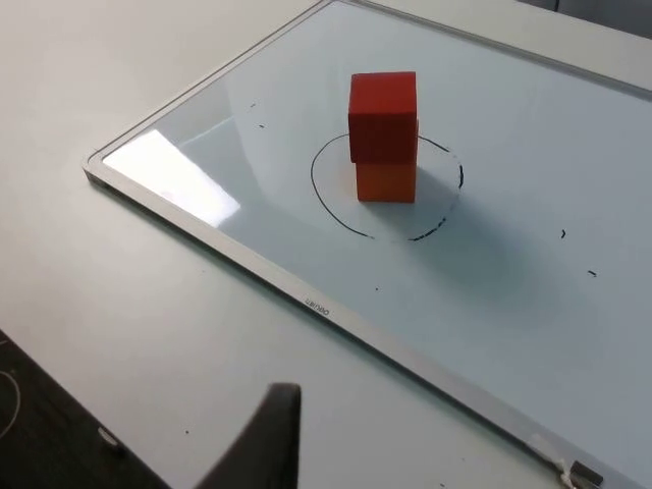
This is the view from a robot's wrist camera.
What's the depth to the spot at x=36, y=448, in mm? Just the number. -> 1424
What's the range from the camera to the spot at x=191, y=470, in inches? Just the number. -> 15.8
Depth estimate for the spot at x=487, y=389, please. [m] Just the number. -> 0.414
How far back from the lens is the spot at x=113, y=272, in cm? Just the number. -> 51.4
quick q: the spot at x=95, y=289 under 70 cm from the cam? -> yep
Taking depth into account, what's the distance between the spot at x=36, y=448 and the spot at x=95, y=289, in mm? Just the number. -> 1109
